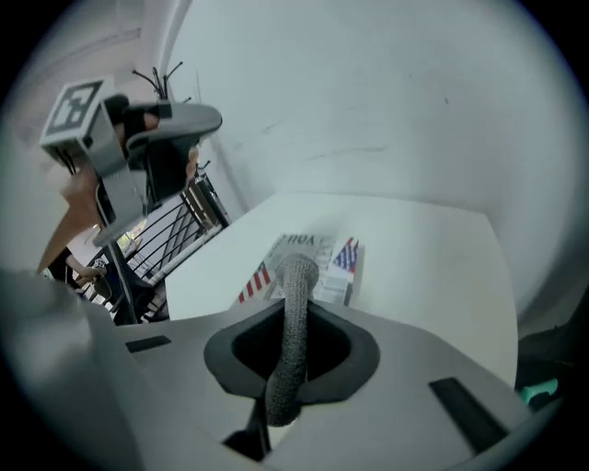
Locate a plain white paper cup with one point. Not in view
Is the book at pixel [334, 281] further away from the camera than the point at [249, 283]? No
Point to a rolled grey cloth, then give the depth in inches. [294, 323], 3.3 inches
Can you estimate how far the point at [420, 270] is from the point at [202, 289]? Roughly 17.6 inches
